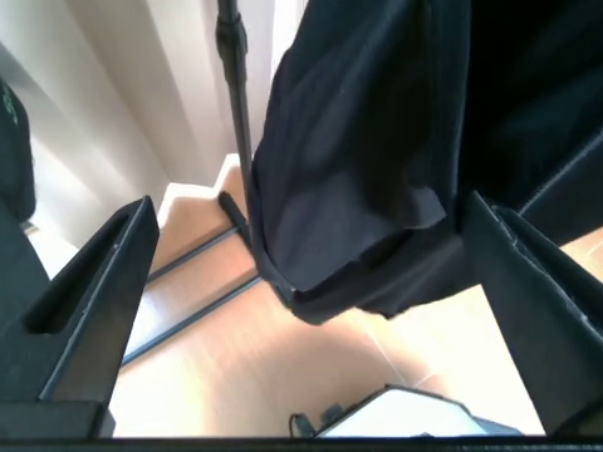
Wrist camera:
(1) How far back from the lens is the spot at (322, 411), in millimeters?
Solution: 1034
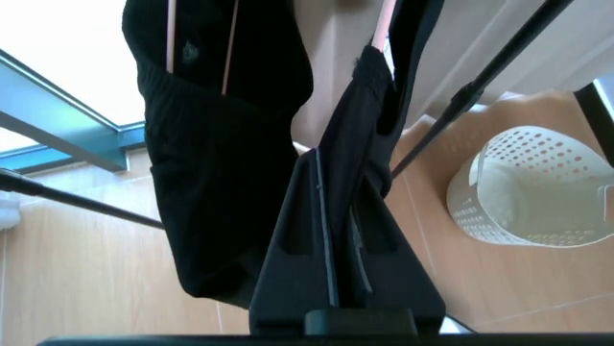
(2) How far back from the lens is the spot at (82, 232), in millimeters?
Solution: 1278
